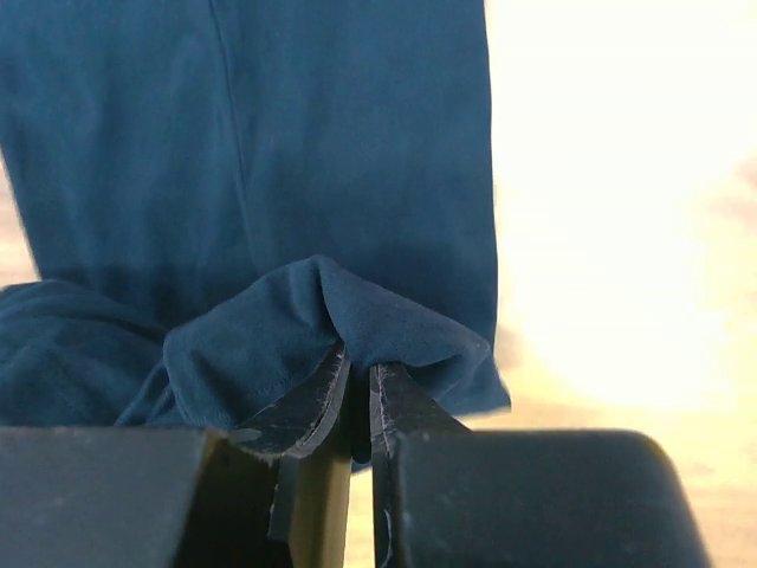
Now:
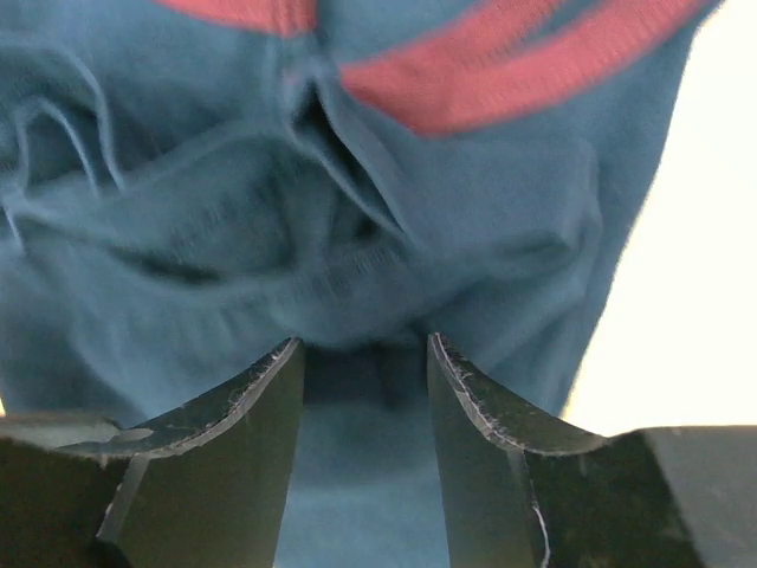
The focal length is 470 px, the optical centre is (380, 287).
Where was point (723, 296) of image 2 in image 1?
[534, 228]
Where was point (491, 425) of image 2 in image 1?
on the gripper
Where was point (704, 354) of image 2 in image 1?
[536, 276]
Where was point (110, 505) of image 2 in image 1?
on the gripper
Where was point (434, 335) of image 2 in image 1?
moved
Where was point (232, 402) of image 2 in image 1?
on the gripper
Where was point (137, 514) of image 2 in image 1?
on the gripper
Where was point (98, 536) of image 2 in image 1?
on the gripper
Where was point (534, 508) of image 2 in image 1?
on the gripper
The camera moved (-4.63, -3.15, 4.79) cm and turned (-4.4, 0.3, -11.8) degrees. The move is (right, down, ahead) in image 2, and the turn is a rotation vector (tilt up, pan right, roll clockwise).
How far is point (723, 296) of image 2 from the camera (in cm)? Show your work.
Match in image 1: (534, 228)
Lens distortion: small
Corrected for the turn = (534, 228) rotated by (4.4, -0.3, 11.8) degrees = (545, 224)
Parallax in x = 545 - 723 = -178 px
Pixels from centre = 545 - 380 = 165 px
Depth = (focal length * move right - pixels from centre * move ahead) / parallax = (470 * (-4.63) - 165 * 4.79) / (-178) = (-2176.1 - 790.35) / (-178) = -2966.45 / (-178) = 16.7 cm
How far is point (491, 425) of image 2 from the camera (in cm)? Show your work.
Match in image 1: it moves with the camera, so can't triangulate
Depth by eye ~ 7.8 cm
